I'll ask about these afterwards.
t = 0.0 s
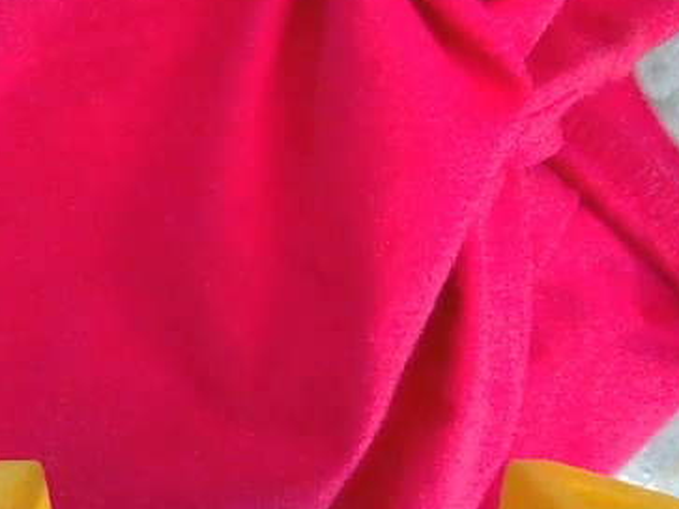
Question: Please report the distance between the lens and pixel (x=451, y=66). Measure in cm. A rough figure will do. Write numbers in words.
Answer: Twelve centimetres.

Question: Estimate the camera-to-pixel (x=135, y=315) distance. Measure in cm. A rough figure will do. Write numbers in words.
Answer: Fifteen centimetres.

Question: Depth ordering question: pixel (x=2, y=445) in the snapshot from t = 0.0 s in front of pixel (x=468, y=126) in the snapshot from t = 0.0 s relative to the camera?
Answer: No.

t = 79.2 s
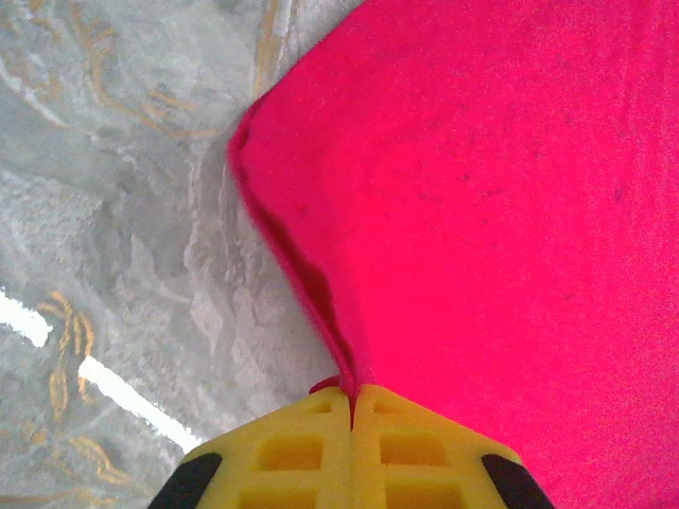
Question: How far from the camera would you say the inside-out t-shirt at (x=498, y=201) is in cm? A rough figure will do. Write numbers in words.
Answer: Twenty-five centimetres.

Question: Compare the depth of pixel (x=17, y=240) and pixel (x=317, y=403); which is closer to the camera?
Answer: Pixel (x=317, y=403).

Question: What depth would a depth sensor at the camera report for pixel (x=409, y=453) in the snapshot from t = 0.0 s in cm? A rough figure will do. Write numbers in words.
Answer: Fourteen centimetres.

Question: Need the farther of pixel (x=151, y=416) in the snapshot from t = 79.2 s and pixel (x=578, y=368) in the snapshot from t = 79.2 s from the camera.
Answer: Pixel (x=578, y=368) in the snapshot from t = 79.2 s.

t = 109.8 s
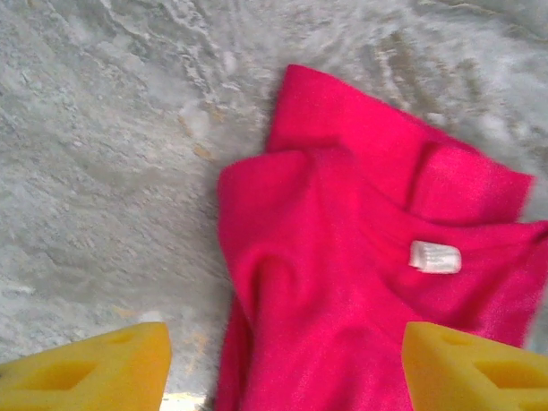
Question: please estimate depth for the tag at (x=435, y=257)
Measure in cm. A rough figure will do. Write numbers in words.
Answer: Twenty-one centimetres.

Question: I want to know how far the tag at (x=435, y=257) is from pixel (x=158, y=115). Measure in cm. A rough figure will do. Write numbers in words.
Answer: Seventeen centimetres.

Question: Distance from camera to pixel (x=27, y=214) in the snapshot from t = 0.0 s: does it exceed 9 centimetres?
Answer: Yes.

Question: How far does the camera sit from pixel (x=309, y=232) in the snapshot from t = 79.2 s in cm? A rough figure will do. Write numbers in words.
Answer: Twenty centimetres.

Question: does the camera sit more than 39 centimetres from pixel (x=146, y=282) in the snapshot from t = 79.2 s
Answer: No.

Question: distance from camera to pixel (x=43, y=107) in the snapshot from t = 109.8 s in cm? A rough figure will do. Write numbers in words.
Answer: Fourteen centimetres.

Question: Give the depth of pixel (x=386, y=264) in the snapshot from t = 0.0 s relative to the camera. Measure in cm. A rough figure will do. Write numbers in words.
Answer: Twelve centimetres.

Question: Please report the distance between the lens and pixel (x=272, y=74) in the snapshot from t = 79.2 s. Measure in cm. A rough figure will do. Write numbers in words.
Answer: Eighteen centimetres.

